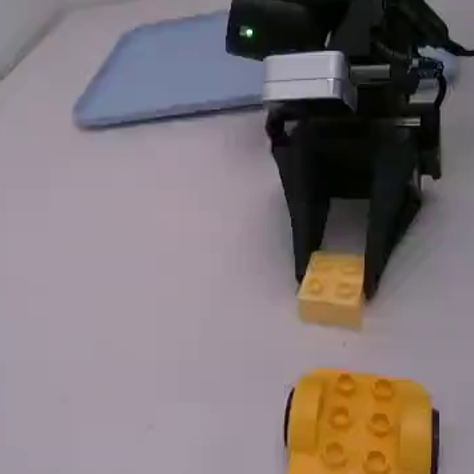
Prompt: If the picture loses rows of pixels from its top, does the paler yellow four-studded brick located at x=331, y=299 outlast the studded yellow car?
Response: No

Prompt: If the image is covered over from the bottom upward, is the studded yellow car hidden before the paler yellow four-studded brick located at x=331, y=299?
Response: Yes

